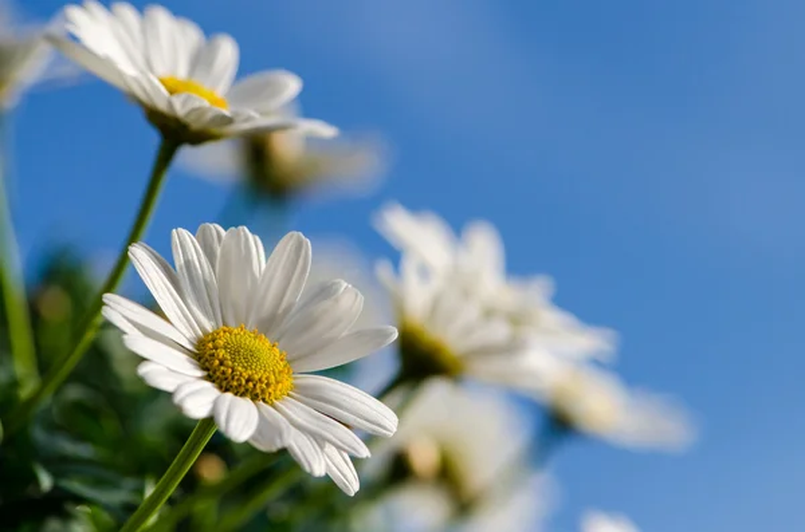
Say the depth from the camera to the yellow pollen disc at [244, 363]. ~21.6 centimeters
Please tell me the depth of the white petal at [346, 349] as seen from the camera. ~22.4 centimeters
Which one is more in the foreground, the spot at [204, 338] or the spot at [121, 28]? the spot at [204, 338]
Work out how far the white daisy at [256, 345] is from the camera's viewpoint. ~22.3 centimeters
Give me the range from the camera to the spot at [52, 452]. ~28.0 centimeters
